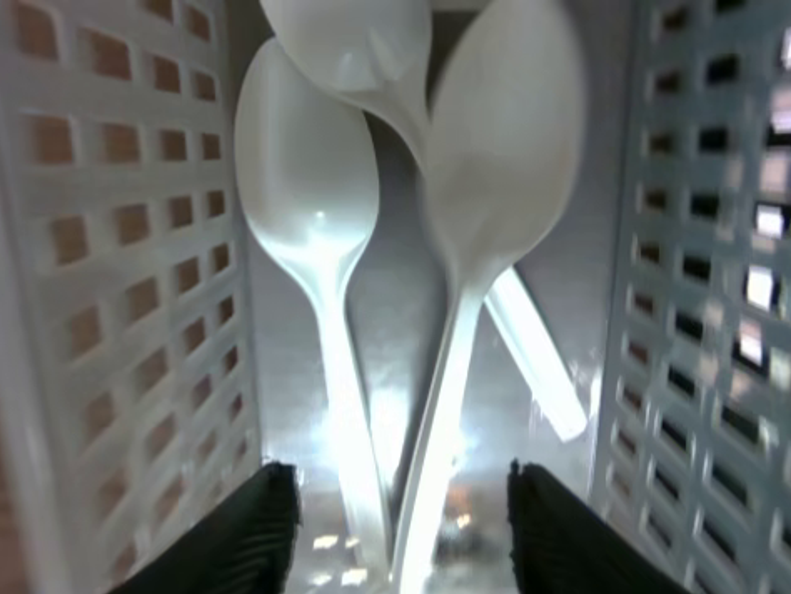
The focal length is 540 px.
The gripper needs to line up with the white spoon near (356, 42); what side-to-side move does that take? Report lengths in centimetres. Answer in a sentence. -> Compared with the fingertips, the white spoon near (356, 42) sits off to the side by 0.9 centimeters to the left.
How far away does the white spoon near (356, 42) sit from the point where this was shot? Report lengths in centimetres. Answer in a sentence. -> The distance from the camera to the white spoon near (356, 42) is 13.7 centimeters.
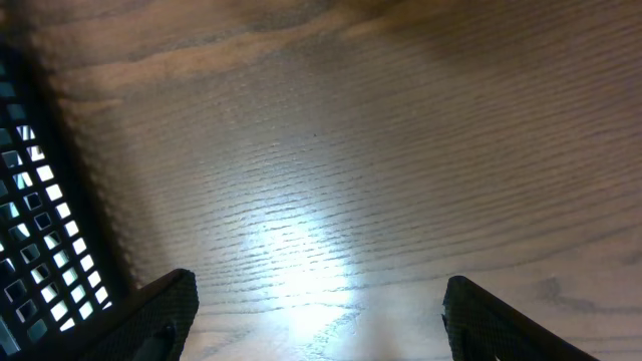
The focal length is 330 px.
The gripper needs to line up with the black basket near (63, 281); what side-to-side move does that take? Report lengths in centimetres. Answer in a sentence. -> Compared with the fingertips, the black basket near (63, 281) sits off to the side by 14.7 centimeters to the left.
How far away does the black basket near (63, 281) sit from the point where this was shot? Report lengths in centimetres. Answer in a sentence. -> The distance from the camera to the black basket near (63, 281) is 18.6 centimeters.
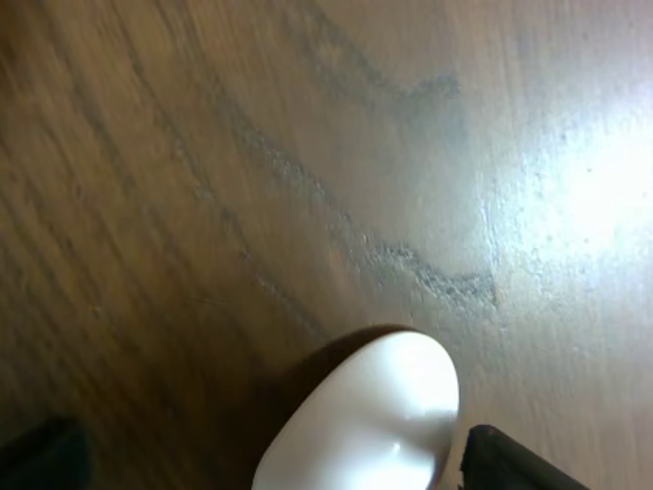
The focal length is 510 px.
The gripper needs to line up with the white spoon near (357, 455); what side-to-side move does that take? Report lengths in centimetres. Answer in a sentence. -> Compared with the fingertips, the white spoon near (357, 455) sits off to the side by 1.6 centimeters to the right.
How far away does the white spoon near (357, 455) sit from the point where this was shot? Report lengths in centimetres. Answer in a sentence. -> The distance from the camera to the white spoon near (357, 455) is 9.5 centimeters.
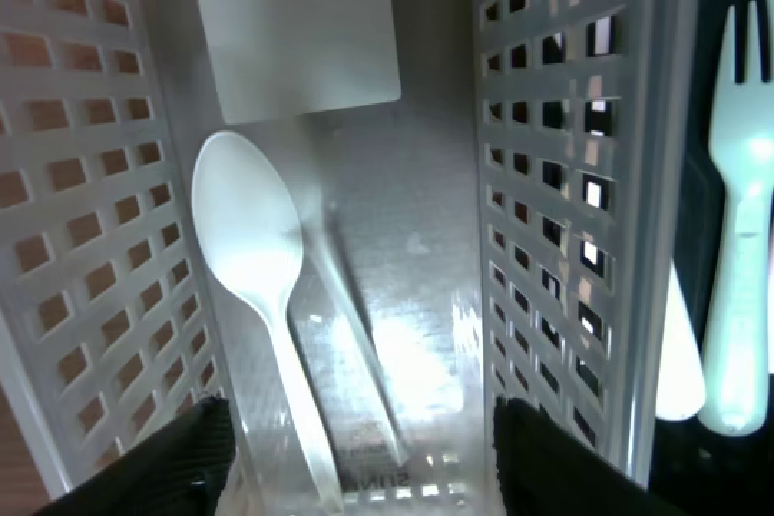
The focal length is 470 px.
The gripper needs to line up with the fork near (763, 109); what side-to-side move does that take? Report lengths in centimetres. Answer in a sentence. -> Compared with the fingertips, the fork near (763, 109) sits off to the side by 12.7 centimeters to the right.
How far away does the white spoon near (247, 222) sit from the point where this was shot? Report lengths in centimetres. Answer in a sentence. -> The distance from the camera to the white spoon near (247, 222) is 16.7 centimeters.
